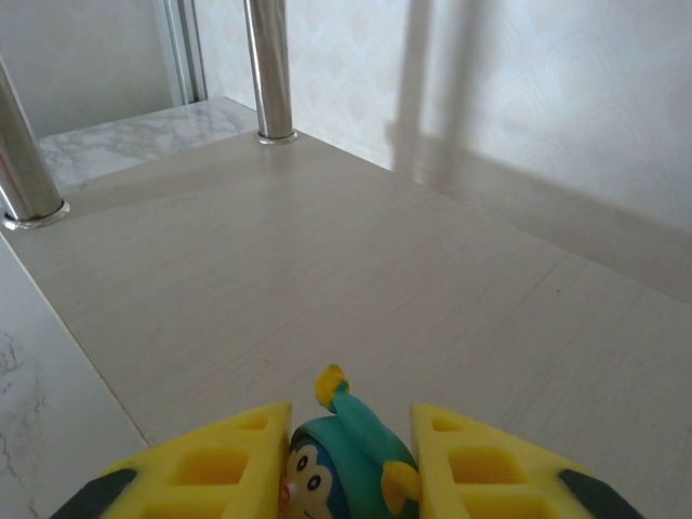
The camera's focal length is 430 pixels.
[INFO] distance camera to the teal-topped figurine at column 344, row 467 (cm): 7.5
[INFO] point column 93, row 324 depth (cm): 16.5
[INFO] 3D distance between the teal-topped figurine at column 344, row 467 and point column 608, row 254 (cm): 30.2
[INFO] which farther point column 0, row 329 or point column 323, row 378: point column 0, row 329
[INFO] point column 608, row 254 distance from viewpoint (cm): 30.5
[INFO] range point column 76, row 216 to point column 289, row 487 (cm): 20.7
